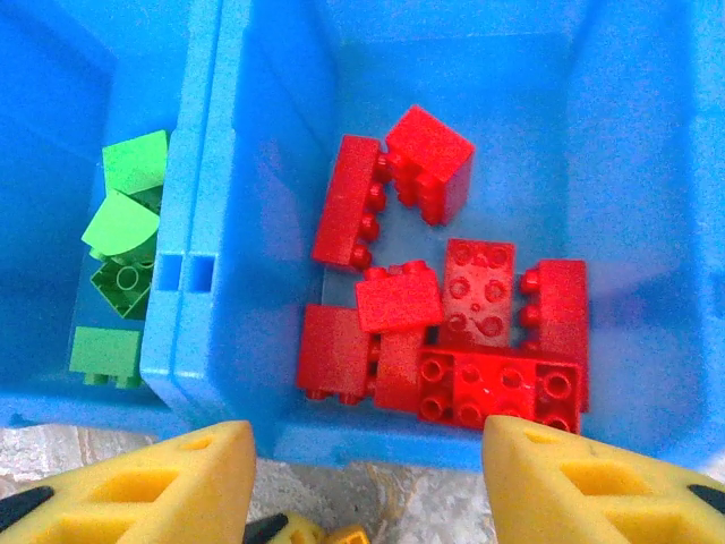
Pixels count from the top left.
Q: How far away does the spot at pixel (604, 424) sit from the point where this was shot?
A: approx. 163 millimetres
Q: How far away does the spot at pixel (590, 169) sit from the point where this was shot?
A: approx. 195 millimetres
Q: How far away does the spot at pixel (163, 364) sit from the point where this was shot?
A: approx. 130 millimetres
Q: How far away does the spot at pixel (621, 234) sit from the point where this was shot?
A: approx. 159 millimetres
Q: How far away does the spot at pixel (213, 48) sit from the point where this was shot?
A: approx. 146 millimetres
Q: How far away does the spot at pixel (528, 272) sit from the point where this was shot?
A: approx. 198 millimetres
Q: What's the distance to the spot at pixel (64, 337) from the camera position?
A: approx. 258 millimetres
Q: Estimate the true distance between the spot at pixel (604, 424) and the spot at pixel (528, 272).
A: approx. 68 millimetres
